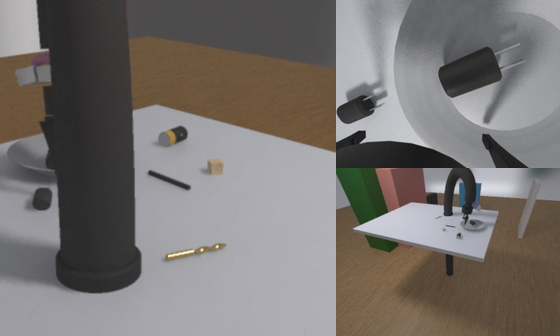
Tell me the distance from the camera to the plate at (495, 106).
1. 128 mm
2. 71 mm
1. 128 mm
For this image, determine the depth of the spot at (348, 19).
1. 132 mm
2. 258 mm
1. 132 mm
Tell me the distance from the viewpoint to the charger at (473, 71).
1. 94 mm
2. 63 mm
1. 94 mm
